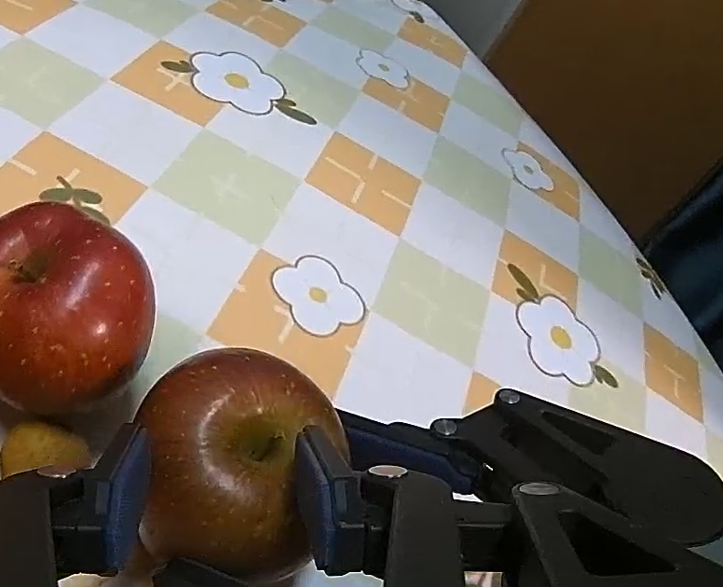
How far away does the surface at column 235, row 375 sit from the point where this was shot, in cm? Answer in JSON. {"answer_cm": 16.7}
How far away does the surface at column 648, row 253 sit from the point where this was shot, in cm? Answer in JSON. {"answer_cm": 89.3}
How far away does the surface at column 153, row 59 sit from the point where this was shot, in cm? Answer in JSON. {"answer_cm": 34.5}
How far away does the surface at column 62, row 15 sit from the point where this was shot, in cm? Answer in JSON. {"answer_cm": 33.6}
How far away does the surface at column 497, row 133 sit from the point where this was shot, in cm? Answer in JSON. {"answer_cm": 46.6}
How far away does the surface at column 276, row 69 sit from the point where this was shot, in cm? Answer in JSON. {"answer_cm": 39.0}
